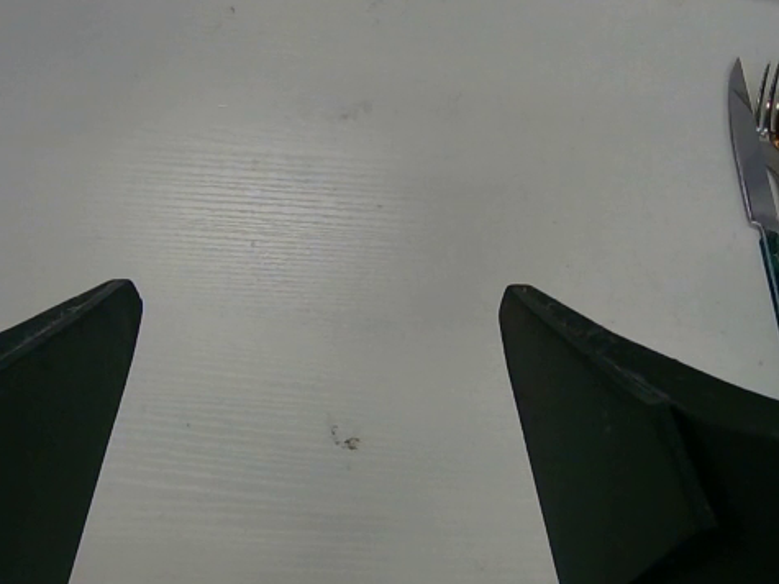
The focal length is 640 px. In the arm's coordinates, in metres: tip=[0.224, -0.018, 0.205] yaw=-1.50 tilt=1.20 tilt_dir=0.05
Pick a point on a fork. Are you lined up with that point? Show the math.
Fork: at (773, 94)
Where the gripper would land if lowered straight down: (309, 372)
Error right in the image ≈ 0.285 m
Error up in the image ≈ 0.169 m
Image right, in the arm's axes = (cos(yaw), sin(yaw)) = (cos(-1.50), sin(-1.50)) = (0.071, -0.997)
Image up, in the arm's axes = (-sin(yaw), cos(yaw)) = (0.997, 0.071)
Move = error right × image right + error up × image up = 0.285 × (0.071, -0.997) + 0.169 × (0.997, 0.071) = (0.189, -0.272) m
New position = tip + move = (0.224, -0.018) + (0.189, -0.272) = (0.413, -0.290) m
Distance to move = √(0.189² + (-0.272)²) = 0.331 m
Lined up (within 0.02 m)? 0.331 ≥ 0.02, so no
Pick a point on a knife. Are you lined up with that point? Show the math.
Knife: at (778, 250)
Where the gripper would land if lowered straight down: (309, 372)
Error right in the image ≈ 0.269 m
Error up in the image ≈ 0.069 m
Image right, in the arm's axes = (cos(yaw), sin(yaw)) = (cos(-1.50), sin(-1.50)) = (0.071, -0.997)
Image up, in the arm's axes = (-sin(yaw), cos(yaw)) = (0.997, 0.071)
Move = error right × image right + error up × image up = 0.269 × (0.071, -0.997) + 0.069 × (0.997, 0.071) = (0.088, -0.263) m
New position = tip + move = (0.224, -0.018) + (0.088, -0.263) = (0.312, -0.281) m
Distance to move = √(0.088² + (-0.263)²) = 0.277 m
Lined up (within 0.02 m)? 0.277 ≥ 0.02, so no
